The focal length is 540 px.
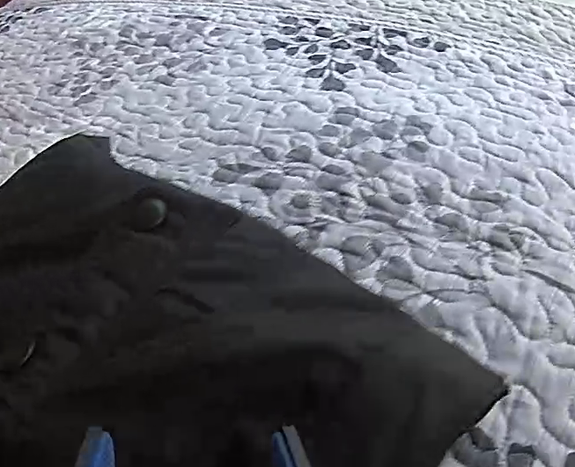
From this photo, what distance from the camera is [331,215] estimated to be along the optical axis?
0.354 metres

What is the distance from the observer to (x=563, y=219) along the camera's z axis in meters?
0.321

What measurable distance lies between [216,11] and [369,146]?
1.128ft

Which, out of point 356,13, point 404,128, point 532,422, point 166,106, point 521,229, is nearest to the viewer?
point 532,422

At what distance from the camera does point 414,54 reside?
1.630 ft

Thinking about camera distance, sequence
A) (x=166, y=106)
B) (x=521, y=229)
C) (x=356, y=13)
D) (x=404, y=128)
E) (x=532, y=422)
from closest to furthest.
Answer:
(x=532, y=422) < (x=521, y=229) < (x=404, y=128) < (x=166, y=106) < (x=356, y=13)

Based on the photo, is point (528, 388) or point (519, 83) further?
point (519, 83)

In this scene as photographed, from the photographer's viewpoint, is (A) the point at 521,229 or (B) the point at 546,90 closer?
(A) the point at 521,229

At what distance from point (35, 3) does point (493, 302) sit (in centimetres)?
86.5

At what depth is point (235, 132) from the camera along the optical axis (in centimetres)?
43.5

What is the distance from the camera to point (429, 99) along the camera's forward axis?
0.435 metres

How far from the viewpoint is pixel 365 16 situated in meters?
0.570

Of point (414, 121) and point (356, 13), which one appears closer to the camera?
point (414, 121)

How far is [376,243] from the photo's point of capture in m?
0.332

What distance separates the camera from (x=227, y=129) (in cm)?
44.0

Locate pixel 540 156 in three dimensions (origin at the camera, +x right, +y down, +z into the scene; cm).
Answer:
(18.8, -6.1, 36.8)

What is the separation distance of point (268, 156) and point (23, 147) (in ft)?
0.812

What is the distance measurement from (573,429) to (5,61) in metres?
0.743

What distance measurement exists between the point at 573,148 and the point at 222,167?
0.896ft

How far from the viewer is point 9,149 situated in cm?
47.7

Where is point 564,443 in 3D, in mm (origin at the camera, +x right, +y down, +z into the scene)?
(141, 95, 226)

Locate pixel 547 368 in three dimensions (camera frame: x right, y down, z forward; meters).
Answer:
(0.138, 0.064, 0.254)

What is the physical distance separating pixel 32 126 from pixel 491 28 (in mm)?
491
